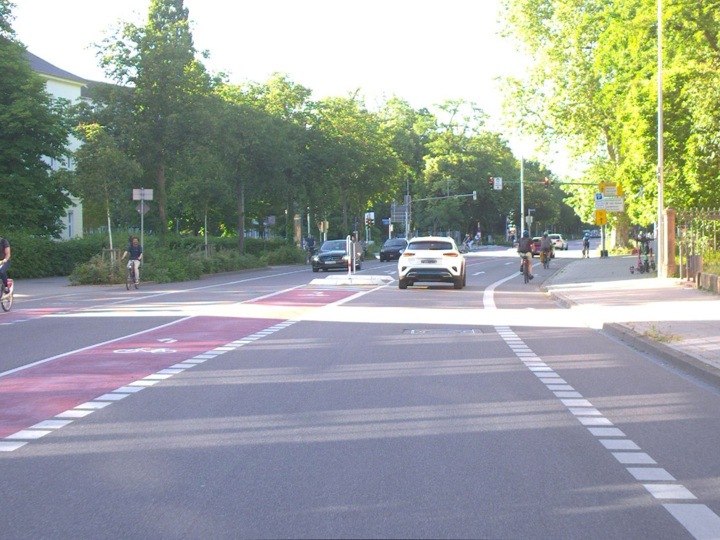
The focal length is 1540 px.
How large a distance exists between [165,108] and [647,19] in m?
20.0

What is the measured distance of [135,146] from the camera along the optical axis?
61559 mm

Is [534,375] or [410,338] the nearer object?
[534,375]

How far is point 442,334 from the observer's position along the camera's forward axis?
80.0ft

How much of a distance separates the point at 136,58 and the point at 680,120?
23319 mm

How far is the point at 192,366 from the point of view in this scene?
59.4 feet

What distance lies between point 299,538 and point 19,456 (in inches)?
138

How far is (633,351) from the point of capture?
812 inches

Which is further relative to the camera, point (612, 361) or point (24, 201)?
point (24, 201)

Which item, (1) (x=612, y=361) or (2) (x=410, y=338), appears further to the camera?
(2) (x=410, y=338)

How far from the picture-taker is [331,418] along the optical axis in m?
13.0

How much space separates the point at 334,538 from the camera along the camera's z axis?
25.9 feet

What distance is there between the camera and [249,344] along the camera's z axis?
70.4 feet

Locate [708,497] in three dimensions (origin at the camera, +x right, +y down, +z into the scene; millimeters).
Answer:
(2100, 1364, 9300)

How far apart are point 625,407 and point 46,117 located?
5374 cm

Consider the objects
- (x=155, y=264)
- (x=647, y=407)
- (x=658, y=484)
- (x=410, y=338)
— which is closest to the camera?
(x=658, y=484)

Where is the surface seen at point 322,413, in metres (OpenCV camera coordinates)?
(-0.33, 1.24, 13.43)

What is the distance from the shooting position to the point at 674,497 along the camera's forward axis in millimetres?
9250

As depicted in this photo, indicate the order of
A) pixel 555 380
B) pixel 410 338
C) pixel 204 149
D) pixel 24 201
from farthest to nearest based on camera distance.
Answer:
pixel 24 201
pixel 204 149
pixel 410 338
pixel 555 380

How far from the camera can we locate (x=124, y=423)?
41.2 ft

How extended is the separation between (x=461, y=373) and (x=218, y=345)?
5.04 meters

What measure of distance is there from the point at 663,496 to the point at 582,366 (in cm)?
919

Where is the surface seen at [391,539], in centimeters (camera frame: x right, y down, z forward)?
(16, 137, 786)
